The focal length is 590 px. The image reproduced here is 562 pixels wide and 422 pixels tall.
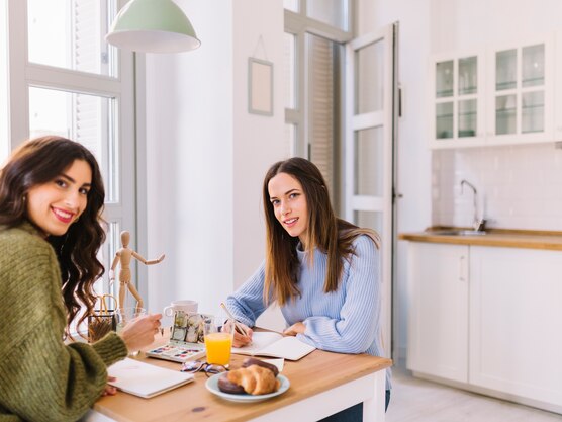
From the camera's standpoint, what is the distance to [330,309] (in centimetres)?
192

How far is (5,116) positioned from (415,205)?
2.71 meters

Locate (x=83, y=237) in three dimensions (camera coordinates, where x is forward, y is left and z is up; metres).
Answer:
(1.64, 0.55, -0.07)

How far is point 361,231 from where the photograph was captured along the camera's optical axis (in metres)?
1.94

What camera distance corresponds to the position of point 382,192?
392 cm

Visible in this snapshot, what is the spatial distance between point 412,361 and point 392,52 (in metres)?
1.95

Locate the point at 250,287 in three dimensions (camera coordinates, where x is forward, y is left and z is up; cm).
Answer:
(210, 11, -28)

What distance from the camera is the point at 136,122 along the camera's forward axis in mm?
3199

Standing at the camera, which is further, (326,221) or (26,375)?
(326,221)

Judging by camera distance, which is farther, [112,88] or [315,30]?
[315,30]

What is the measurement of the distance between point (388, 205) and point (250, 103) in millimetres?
1181

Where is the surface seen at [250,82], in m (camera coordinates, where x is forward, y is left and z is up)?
(3.08, 0.16, 0.67)

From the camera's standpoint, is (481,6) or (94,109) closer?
(94,109)

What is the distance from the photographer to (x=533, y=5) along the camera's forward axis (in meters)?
3.73

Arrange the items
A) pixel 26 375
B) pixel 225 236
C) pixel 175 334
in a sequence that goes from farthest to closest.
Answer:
pixel 225 236 > pixel 175 334 > pixel 26 375

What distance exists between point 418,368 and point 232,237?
156 cm

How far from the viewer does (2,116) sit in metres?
2.66

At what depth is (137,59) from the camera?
3.17 metres

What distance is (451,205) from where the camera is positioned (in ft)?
13.6

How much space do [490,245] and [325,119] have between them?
1.69 m

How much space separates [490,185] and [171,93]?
2177 mm

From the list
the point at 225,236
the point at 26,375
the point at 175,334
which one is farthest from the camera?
the point at 225,236

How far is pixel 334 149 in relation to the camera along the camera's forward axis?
452cm
